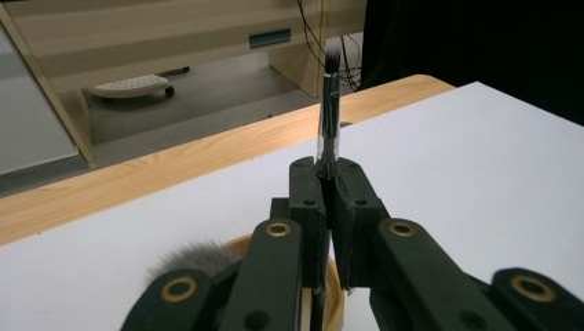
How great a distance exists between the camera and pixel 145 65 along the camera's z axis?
120.0 cm

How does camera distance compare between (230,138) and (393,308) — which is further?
(230,138)

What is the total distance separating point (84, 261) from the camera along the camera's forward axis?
0.24 m

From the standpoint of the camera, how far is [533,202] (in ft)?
0.93

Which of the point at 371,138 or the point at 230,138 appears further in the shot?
the point at 230,138

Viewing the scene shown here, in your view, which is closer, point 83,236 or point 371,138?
point 83,236

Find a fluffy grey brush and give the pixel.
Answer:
(192,255)

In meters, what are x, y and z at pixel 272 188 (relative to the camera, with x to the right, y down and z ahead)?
(-0.020, 0.022, 0.298)

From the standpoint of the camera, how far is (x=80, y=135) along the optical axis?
49.00 inches

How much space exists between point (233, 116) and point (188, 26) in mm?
495

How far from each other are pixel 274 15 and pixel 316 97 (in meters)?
0.51

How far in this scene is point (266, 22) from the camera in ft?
4.40

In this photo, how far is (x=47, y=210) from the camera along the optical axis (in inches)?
11.90

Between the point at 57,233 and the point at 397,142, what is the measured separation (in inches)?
13.93

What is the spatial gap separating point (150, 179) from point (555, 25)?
3.659 feet

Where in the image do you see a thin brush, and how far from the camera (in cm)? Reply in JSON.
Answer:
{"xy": [329, 97], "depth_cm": 8.7}

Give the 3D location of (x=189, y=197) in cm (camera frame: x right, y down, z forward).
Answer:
(-10.0, 3.1, 28.9)

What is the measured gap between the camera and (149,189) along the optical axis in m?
0.33

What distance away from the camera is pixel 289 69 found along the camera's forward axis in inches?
72.59
